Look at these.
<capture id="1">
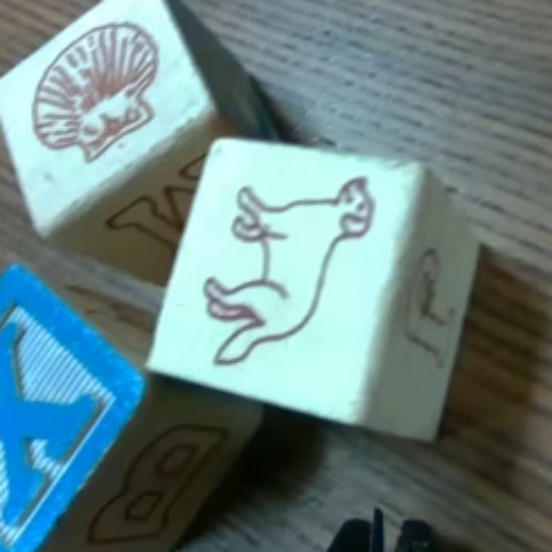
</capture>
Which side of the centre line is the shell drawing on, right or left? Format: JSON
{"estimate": "left"}
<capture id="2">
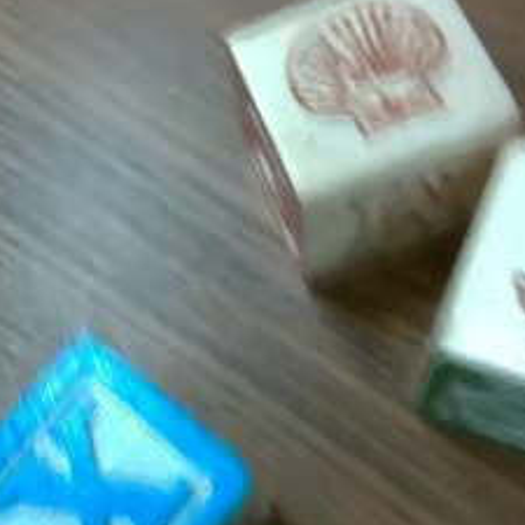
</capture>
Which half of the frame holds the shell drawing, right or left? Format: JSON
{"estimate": "right"}
